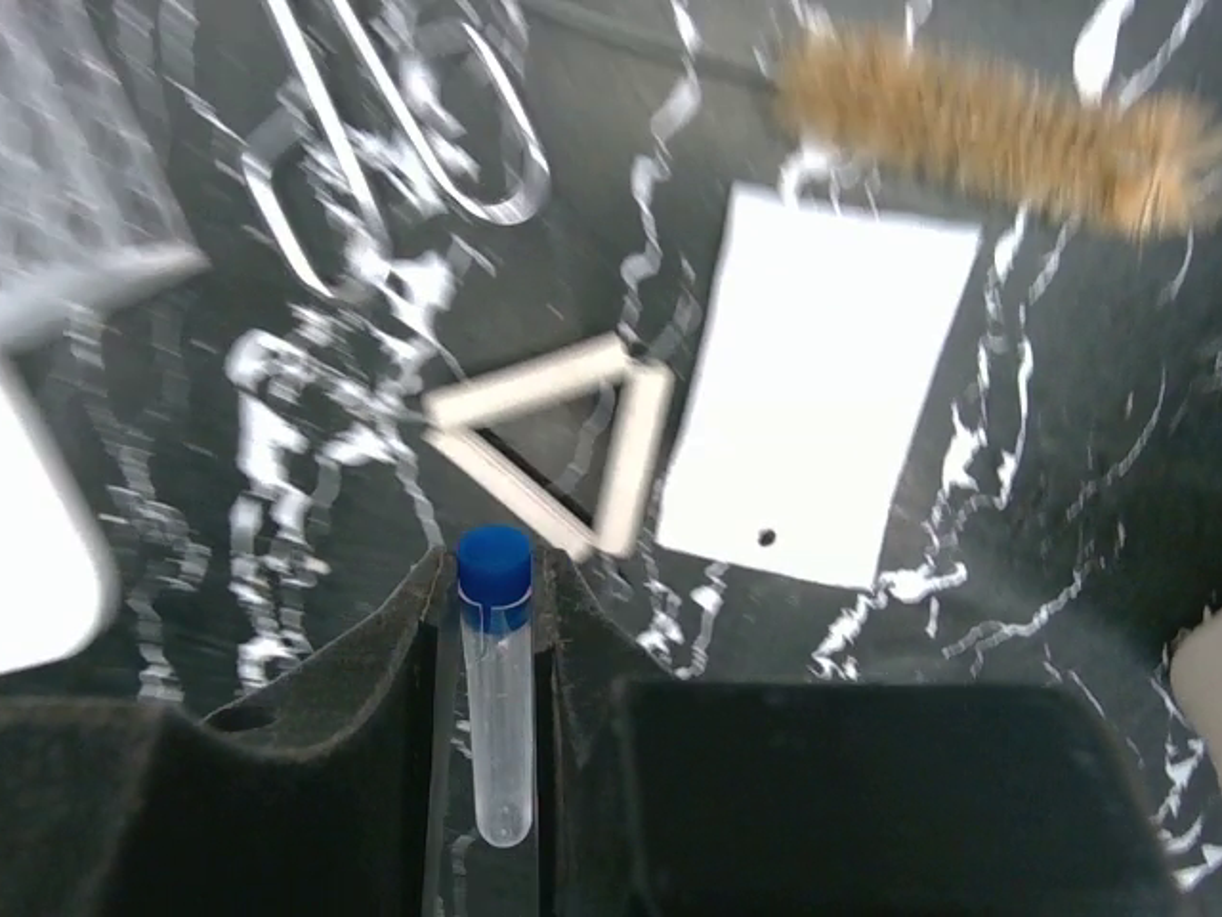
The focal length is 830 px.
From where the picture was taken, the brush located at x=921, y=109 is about 18 cm away.
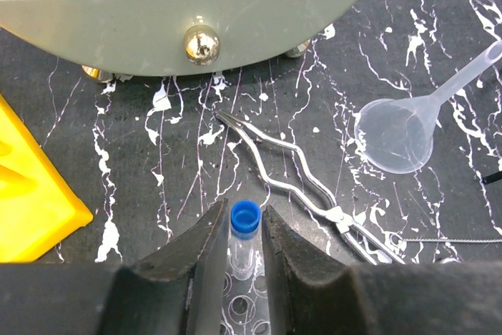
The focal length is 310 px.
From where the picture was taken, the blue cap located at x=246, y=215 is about 13 cm away.
